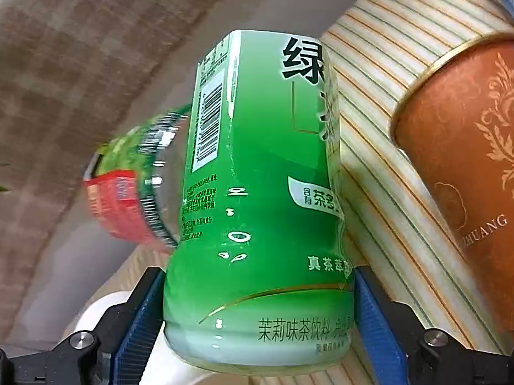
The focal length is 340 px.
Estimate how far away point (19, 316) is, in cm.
33.2
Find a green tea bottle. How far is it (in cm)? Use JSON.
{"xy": [260, 204], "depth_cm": 9.7}
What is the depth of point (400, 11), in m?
0.185
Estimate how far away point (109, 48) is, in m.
0.198
